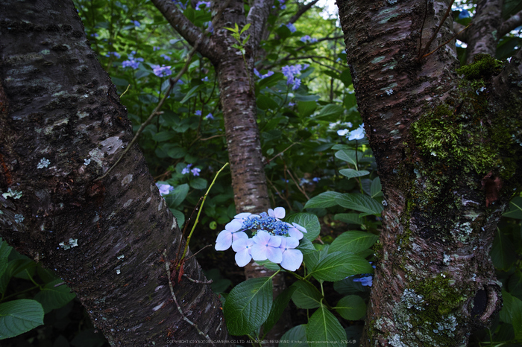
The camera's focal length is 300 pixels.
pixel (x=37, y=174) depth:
36.7 cm.
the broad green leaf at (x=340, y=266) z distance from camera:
50.7 cm.
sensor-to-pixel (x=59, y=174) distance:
37.3 cm.
